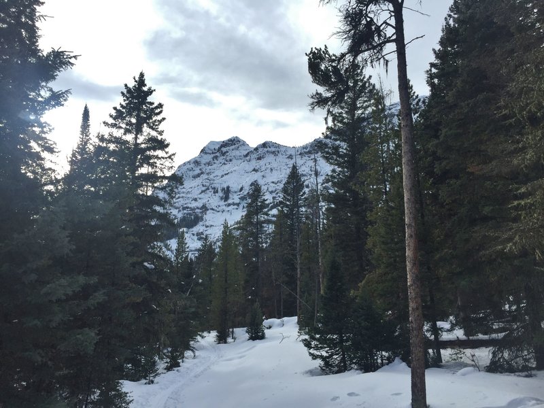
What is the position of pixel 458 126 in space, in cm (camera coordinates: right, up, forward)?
(689, 285, 1228)

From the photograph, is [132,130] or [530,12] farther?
[132,130]

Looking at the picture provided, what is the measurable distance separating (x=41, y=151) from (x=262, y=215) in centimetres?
3951

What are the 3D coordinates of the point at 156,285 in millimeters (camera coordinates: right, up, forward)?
(-5516, -3922, 15922)

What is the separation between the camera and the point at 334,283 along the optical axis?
15414 millimetres

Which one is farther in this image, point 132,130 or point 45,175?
point 132,130

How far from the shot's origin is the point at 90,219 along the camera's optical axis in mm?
10039

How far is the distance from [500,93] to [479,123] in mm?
1099

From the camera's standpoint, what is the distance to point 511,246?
8.43m

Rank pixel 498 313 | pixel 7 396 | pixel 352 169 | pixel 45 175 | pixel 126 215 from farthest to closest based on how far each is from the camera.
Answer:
pixel 352 169, pixel 126 215, pixel 498 313, pixel 45 175, pixel 7 396

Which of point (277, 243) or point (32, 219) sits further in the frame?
point (277, 243)

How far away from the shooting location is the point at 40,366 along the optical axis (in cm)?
739

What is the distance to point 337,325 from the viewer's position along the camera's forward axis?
14.5 m

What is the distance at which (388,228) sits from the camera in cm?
1438

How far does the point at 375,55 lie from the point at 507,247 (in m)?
5.95

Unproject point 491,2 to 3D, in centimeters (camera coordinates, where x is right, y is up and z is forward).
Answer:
(751, 688, 1135)

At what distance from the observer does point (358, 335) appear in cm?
1354

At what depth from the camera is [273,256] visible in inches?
1832

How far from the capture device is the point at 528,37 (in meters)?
8.41

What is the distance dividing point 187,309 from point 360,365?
15.8 m

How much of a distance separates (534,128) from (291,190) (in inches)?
1415

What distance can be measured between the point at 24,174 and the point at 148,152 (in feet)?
36.0

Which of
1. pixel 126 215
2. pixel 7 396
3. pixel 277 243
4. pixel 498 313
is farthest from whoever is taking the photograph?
pixel 277 243
